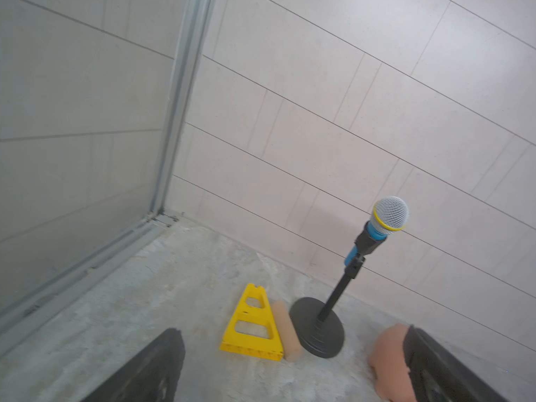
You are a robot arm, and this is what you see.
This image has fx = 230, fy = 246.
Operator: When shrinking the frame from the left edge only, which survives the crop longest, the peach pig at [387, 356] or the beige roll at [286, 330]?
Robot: the peach pig
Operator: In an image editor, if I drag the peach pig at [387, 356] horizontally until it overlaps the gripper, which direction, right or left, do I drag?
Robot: left
